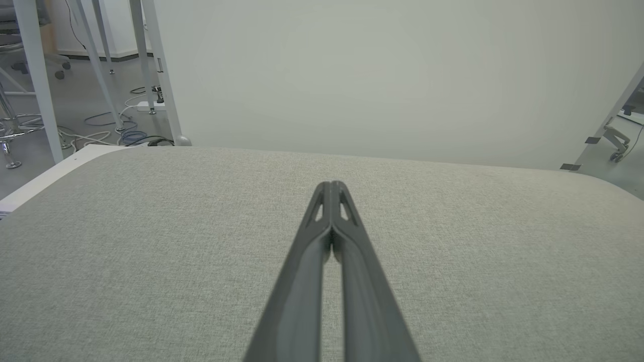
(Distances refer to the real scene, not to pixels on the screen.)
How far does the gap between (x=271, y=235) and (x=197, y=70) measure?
0.538 m

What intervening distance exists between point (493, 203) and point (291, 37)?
0.526 m

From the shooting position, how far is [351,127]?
2.234 feet

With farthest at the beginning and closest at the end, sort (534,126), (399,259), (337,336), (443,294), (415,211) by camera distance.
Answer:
1. (534,126)
2. (415,211)
3. (399,259)
4. (443,294)
5. (337,336)

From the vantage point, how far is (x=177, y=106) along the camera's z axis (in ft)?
2.206

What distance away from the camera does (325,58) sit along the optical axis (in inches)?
22.98

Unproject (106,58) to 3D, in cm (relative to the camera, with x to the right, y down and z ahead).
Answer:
(-201.6, -107.0, 220.6)

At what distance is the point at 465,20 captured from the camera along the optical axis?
1.722ft

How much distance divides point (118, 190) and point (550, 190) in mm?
695

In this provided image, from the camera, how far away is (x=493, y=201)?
371 millimetres

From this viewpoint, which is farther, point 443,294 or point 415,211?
point 415,211

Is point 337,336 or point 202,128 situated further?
point 202,128

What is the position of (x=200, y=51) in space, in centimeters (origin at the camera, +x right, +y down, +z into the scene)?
(-29.5, -29.5, 58.8)

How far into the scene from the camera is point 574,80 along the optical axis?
1.894 feet

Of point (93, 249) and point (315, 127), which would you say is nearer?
point (93, 249)

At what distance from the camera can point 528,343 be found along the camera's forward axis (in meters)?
0.202

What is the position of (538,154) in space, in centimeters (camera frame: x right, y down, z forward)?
(63.0, -5.2, 69.7)

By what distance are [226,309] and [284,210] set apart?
13.0 centimetres

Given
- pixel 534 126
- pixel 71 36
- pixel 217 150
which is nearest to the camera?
pixel 217 150

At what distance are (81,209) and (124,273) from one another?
13.9 centimetres

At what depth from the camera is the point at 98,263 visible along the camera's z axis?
23.1 centimetres

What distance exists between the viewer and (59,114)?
54.37 inches

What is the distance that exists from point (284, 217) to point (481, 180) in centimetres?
35.5
